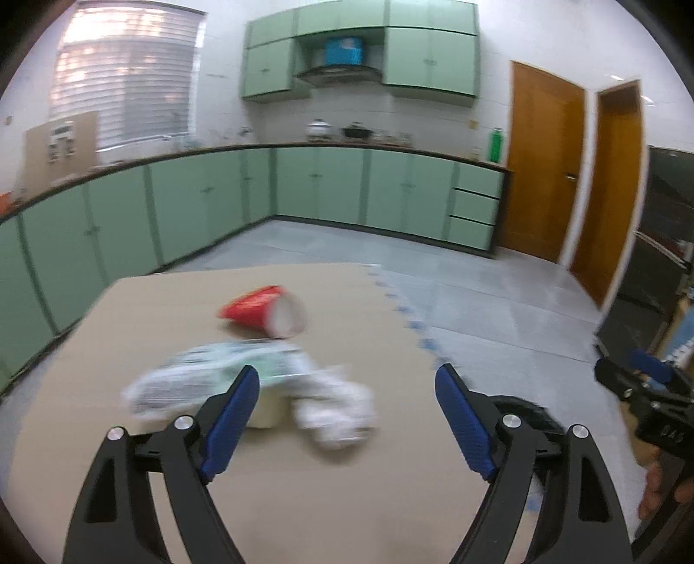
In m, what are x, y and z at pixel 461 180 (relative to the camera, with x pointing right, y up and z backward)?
(0.892, 0.891, -1.798)

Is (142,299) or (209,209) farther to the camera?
(209,209)

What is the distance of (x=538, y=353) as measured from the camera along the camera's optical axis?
3.329 ft

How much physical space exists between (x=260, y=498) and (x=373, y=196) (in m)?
2.225

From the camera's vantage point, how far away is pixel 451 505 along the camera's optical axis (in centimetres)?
14.6

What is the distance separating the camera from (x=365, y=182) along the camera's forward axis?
2084 mm

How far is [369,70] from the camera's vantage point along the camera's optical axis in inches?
64.51

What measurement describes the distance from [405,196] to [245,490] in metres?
2.176

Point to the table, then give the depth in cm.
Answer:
[391, 499], 15.5 cm

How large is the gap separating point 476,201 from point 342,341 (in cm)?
199.7

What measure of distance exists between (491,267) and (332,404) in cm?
202.7

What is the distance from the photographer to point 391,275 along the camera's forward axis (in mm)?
1607

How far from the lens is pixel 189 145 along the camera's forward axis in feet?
5.809

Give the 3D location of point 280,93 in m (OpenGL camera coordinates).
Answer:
(-0.671, 2.022, -2.030)

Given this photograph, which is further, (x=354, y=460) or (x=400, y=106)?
(x=400, y=106)

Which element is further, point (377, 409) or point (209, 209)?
point (209, 209)

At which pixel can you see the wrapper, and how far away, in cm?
(208, 378), 18.9 cm

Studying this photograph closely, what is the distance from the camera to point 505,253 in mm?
2185

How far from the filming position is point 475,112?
1.850 metres
